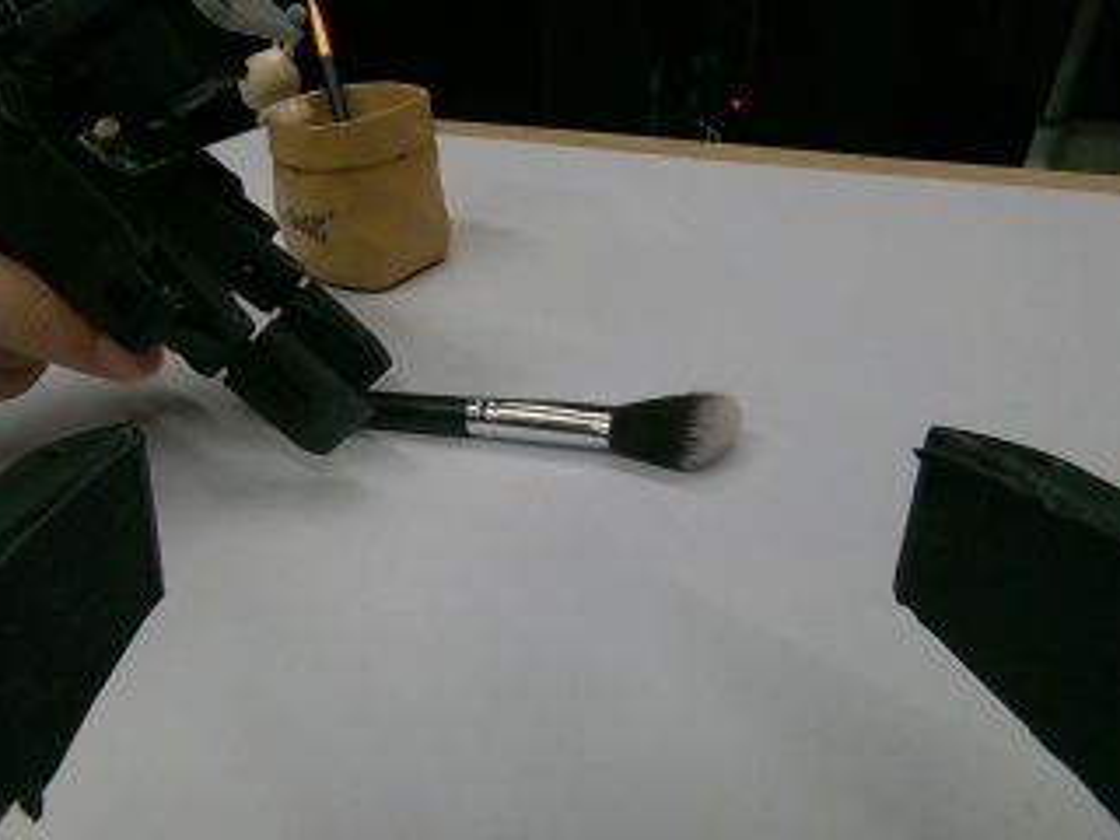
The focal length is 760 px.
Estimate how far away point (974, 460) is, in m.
0.081
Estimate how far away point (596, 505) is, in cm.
21.2
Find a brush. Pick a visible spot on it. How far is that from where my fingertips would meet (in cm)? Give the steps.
Where the fingertips would meet: at (517, 464), depth: about 11.2 cm
Brush: at (558, 421), depth: about 23.0 cm
Ahead = object depth - fingertip depth = 23.0 - 11.2 = 11.8 cm
Right of the fingertips: about 2.2 cm
Down from the fingertips: about -0.6 cm
Straight-line distance = sqrt(ahead^2 + right^2 + down^2) = sqrt(11.8^2 + 2.2^2 + (-0.6)^2) = 12.0 cm
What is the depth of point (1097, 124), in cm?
129.7
